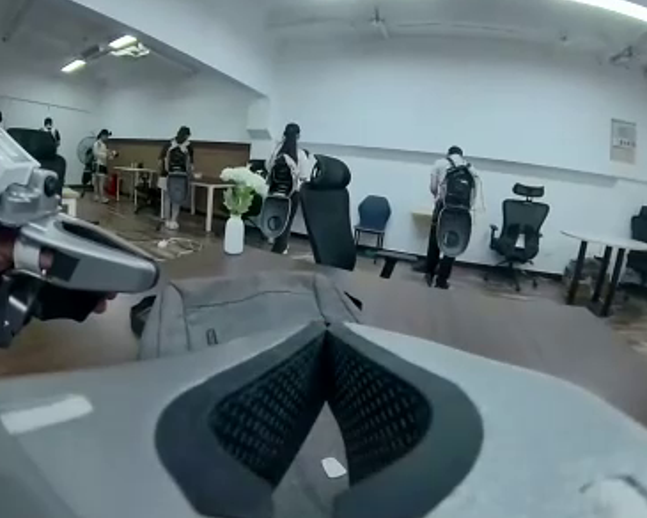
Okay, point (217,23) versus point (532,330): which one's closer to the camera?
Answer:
Point (532,330).
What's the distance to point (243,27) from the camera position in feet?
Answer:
7.6ft.
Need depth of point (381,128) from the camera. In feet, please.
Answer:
9.6ft.
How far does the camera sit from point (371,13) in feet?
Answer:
7.2ft.
